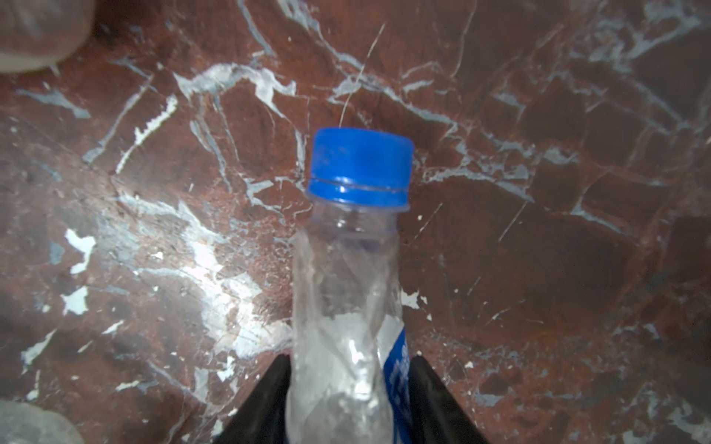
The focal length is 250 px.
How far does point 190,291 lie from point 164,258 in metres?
0.017

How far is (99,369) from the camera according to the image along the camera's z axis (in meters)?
0.109

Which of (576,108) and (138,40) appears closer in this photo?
(138,40)

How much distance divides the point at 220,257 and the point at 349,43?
3.74 inches

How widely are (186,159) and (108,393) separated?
10.6 centimetres

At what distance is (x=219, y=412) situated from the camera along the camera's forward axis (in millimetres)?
121

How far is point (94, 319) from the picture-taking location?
0.343 ft

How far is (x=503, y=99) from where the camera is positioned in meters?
0.106

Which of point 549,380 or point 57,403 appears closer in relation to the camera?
point 57,403

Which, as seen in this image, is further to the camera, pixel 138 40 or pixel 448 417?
pixel 138 40

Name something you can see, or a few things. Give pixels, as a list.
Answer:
- crumpled clear blue-capped plastic bottle (346, 292)

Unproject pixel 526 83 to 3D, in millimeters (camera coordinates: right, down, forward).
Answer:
(76, -55, 106)

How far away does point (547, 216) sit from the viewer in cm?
12.0

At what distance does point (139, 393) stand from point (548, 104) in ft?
0.717

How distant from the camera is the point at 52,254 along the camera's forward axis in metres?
0.097

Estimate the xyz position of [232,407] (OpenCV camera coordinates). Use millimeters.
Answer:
(-55, 83, 121)

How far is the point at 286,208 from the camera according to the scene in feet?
0.343

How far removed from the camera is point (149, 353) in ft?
0.362
